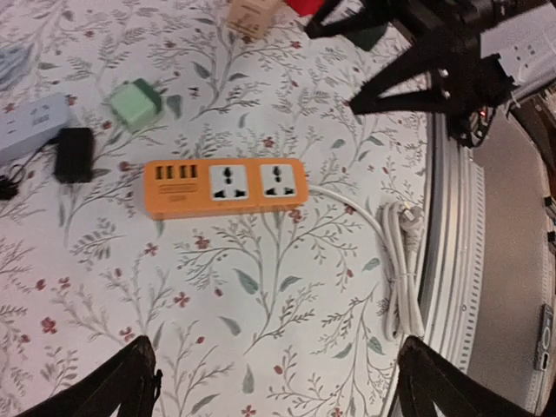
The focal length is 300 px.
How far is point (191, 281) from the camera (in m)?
0.264
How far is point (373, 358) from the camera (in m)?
0.306
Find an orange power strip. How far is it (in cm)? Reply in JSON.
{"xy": [184, 187], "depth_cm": 25.4}
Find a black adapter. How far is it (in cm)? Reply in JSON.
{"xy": [76, 141], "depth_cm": 23.3}
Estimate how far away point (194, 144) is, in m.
0.300
